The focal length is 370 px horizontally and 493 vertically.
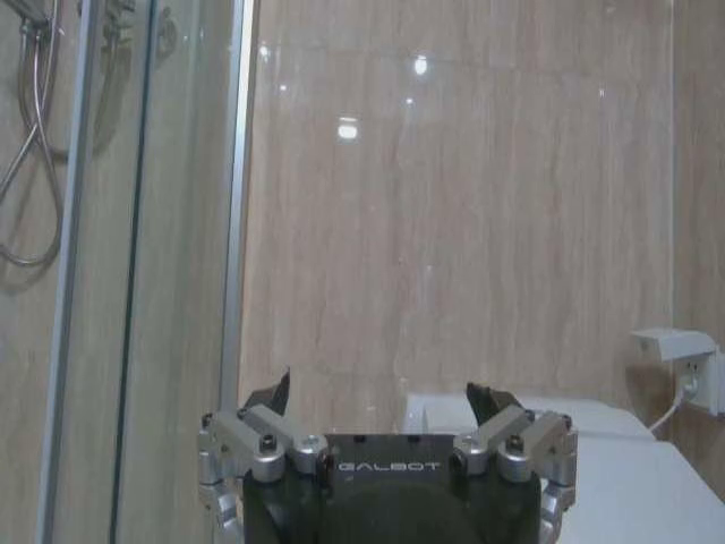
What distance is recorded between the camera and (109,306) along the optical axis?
0.42m

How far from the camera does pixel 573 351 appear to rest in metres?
0.84

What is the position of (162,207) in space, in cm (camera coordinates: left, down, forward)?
(29.3, -7.4, 53.3)

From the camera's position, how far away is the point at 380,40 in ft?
2.96

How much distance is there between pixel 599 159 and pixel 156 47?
37.52 inches

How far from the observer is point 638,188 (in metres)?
0.88

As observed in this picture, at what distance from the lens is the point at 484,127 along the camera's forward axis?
2.957ft

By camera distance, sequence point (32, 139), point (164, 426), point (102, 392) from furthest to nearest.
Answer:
point (32, 139) > point (164, 426) > point (102, 392)

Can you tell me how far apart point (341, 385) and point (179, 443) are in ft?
1.09

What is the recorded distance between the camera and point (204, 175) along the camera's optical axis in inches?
28.63

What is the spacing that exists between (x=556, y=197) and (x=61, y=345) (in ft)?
3.12

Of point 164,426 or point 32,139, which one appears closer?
point 164,426

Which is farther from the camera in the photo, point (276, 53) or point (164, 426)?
point (276, 53)

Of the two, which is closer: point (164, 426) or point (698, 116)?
point (164, 426)

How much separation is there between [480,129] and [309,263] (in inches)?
19.21

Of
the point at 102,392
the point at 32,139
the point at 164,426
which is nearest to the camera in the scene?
the point at 102,392

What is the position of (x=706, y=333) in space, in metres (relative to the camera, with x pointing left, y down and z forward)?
(-0.721, 0.091, 0.754)

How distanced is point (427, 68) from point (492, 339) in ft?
1.71

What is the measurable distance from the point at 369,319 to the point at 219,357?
331 millimetres

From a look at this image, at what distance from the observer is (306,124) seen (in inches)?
34.76

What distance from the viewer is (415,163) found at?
88.9 centimetres

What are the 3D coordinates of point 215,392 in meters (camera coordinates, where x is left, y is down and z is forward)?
(0.299, 0.177, 0.739)

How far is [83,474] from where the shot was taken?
389 millimetres
